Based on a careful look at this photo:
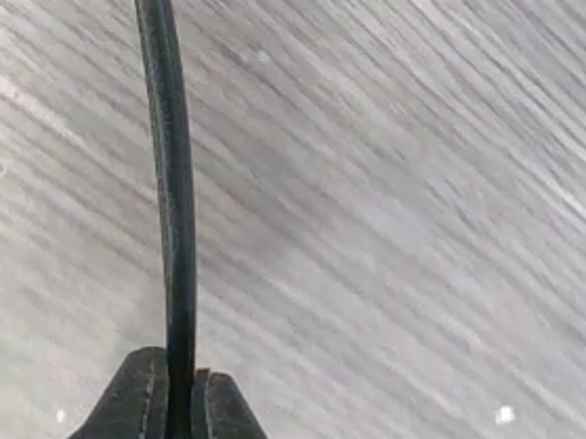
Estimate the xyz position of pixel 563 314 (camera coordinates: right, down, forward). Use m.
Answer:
(0.053, 0.019, 0.184)

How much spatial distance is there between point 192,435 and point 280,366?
7.2 cm

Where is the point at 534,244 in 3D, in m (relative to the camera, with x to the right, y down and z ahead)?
(0.045, 0.005, 0.176)

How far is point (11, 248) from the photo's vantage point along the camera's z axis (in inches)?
6.33

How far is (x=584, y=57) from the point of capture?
0.160 meters

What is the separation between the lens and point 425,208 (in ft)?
0.555

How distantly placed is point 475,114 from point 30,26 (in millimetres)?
77

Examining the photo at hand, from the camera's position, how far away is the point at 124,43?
0.148 meters

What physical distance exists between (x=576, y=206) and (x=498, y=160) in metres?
0.019

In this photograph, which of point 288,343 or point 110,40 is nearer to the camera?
point 110,40

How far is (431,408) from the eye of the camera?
190mm

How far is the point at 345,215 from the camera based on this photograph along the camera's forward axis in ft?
0.550

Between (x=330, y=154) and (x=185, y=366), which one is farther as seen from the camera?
(x=330, y=154)

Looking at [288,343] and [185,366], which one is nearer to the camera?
[185,366]

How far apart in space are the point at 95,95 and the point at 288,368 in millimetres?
67

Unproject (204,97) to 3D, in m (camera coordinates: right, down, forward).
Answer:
(-0.015, -0.020, 0.154)

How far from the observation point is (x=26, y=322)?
168mm

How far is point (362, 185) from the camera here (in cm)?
16.5

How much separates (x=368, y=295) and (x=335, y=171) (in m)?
0.027

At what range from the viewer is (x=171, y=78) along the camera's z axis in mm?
148

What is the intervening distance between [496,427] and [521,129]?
0.067 m
